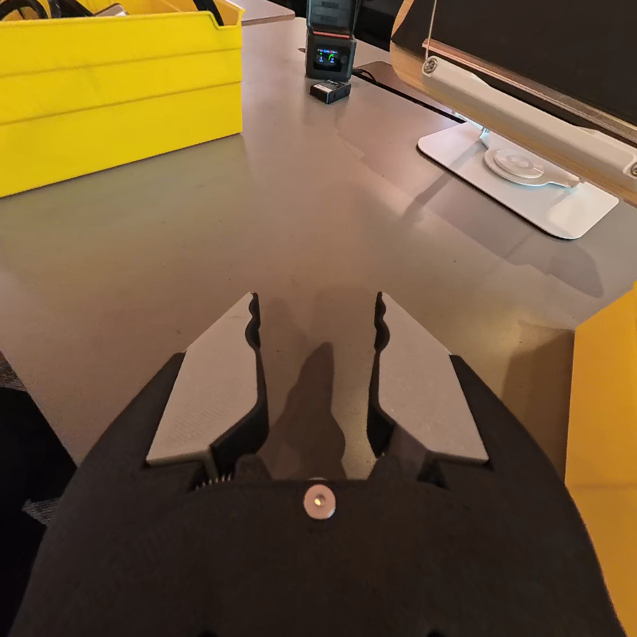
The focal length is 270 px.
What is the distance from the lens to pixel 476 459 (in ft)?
0.20

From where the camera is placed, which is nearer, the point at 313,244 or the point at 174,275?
the point at 174,275

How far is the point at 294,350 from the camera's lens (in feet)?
0.61

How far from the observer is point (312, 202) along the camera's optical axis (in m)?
0.27

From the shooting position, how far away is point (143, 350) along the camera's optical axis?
6.84 inches

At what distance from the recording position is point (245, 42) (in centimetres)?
49.3

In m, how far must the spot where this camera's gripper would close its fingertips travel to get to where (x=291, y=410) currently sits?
0.07

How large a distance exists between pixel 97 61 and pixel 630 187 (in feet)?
1.35

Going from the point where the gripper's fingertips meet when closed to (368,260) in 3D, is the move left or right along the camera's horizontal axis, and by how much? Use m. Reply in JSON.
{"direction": "right", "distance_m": 0.045}

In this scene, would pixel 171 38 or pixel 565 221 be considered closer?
pixel 171 38

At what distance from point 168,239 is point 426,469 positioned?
0.24 metres

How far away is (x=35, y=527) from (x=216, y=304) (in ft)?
0.84

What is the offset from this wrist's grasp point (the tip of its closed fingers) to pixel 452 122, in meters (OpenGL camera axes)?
(0.207, 0.289, -0.260)

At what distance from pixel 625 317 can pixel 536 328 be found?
51 mm

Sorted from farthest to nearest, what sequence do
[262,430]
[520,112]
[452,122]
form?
[452,122], [520,112], [262,430]

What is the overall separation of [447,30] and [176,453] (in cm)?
38.6

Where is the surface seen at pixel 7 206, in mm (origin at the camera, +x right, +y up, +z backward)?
(-262, 94, -225)

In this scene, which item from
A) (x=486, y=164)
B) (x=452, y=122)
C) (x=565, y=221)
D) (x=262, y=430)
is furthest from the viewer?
(x=452, y=122)

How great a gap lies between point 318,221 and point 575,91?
0.22 metres

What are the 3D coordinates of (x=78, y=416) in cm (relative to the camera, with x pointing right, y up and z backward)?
(-13.5, -5.5, -15.0)

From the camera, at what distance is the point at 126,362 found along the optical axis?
0.17 m

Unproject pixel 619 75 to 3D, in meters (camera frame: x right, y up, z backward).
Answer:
(0.221, 0.179, -0.196)

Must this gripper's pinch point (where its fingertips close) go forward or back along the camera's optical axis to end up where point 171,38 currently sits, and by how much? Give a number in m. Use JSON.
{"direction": "forward", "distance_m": 0.068}

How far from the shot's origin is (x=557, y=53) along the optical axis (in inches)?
8.34

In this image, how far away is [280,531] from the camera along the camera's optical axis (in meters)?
0.05

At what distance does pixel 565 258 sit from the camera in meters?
0.27

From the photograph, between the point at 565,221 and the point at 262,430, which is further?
the point at 565,221
